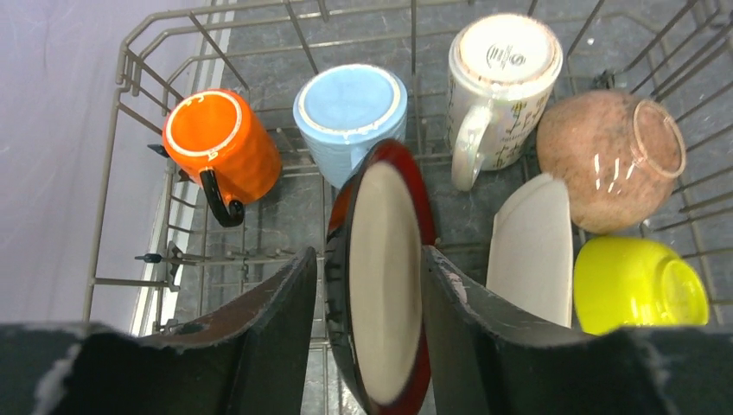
The Euclidean distance from the gripper fingertips to the orange mug at column 217, row 142 is 23 cm.
By my estimate, the white mug at column 505, row 58 is 29 cm from the camera.
The Euclidean distance from the gripper fingertips to the blue mug at column 349, row 107 is 21 cm.
To line up with the white mug at column 505, row 58, the gripper must shift right.
